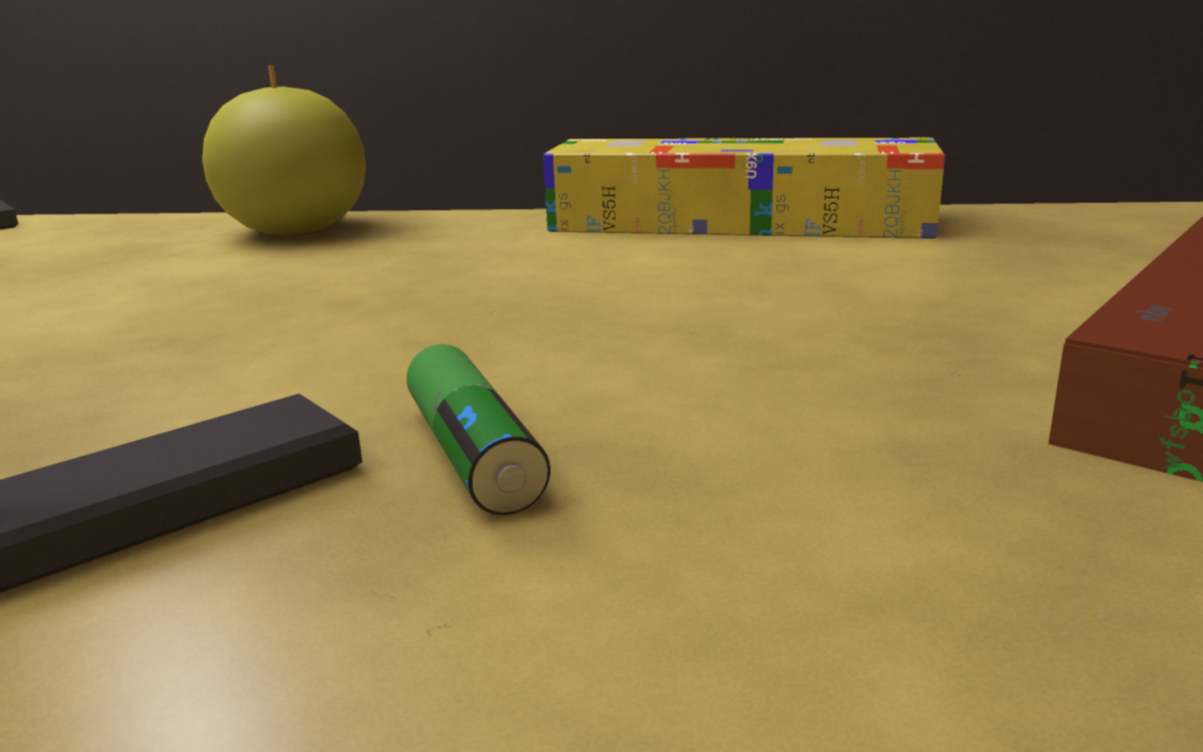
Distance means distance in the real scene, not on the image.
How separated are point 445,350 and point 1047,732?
164mm

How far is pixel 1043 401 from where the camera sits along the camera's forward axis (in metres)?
0.249

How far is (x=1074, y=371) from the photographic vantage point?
21.7cm

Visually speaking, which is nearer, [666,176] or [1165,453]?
[1165,453]

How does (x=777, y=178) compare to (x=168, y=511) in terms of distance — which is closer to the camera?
(x=168, y=511)

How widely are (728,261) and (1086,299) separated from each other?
133 mm

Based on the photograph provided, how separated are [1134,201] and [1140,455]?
513 mm

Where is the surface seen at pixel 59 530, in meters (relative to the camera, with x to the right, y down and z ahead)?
(-0.106, 0.030, 0.185)

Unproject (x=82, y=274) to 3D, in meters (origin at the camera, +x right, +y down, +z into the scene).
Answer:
(-0.224, -0.044, 0.409)

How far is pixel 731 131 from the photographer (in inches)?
25.85

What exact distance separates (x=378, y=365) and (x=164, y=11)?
513mm

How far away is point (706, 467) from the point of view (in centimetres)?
22.1

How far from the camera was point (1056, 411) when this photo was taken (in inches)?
8.76

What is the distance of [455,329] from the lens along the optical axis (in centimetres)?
32.2

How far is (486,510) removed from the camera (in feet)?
0.659

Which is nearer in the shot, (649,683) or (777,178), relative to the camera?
(649,683)

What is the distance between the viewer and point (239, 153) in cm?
42.4
